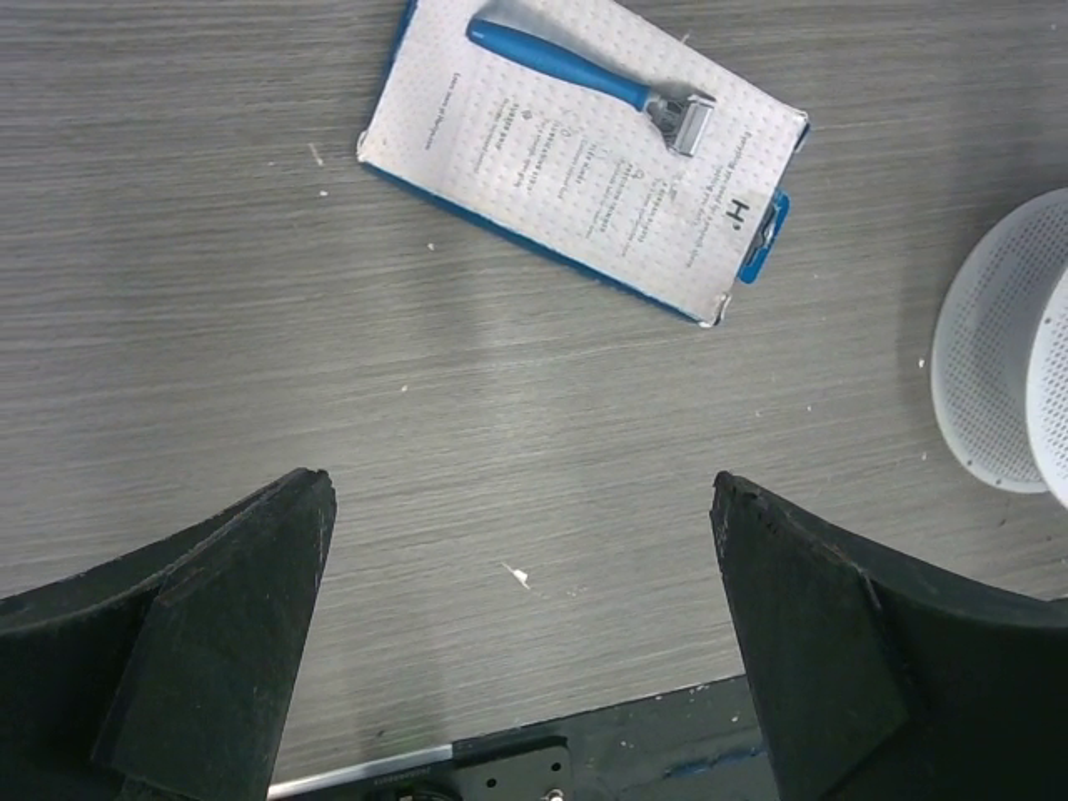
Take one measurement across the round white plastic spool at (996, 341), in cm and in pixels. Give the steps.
Real size ≈ 16.1 cm
Endpoints: (987, 482), (1005, 219)
Size in the image = √((1005 − 987)² + (482 − 219)²) = 264 px
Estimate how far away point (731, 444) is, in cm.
38.6
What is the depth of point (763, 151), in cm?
31.8
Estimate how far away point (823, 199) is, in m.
0.365
